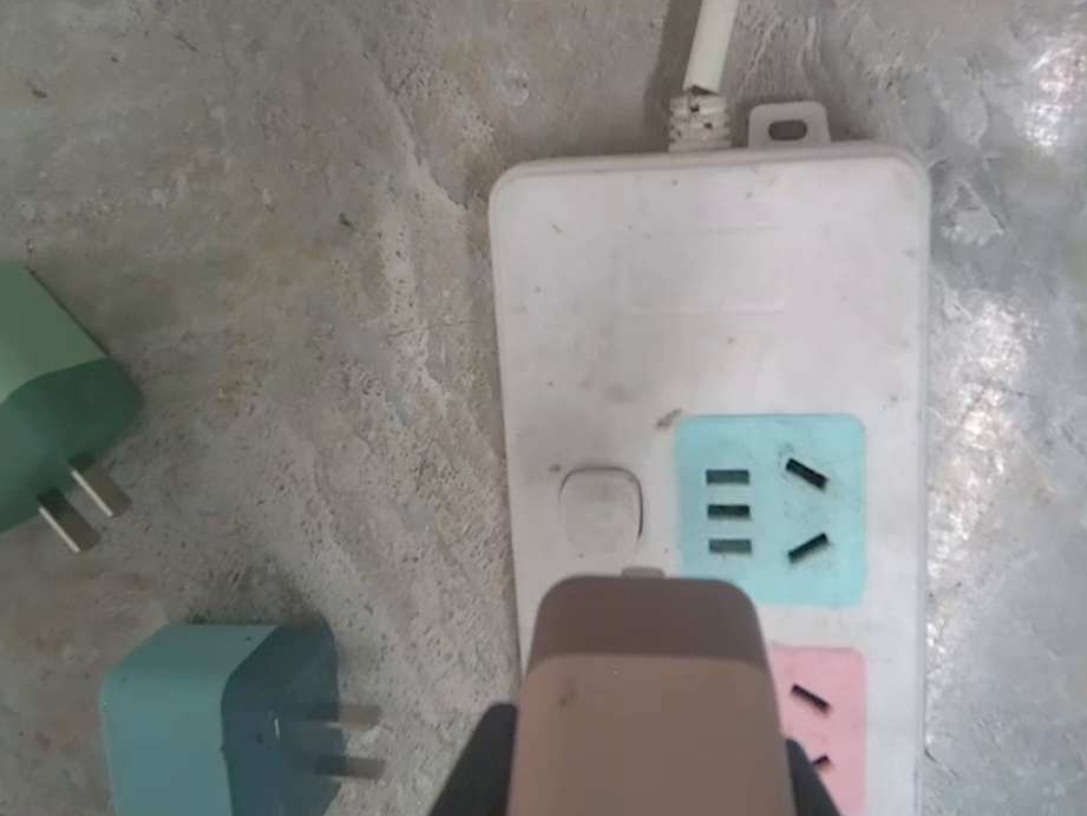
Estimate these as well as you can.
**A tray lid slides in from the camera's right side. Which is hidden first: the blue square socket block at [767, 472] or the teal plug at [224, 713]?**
The blue square socket block.

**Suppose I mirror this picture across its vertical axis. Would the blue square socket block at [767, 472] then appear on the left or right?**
Left.

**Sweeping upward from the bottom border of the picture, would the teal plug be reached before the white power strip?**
Yes.

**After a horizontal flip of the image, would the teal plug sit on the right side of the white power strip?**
Yes.

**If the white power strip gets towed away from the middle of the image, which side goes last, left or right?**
Left.

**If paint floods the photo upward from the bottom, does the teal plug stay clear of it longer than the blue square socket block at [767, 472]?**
No.

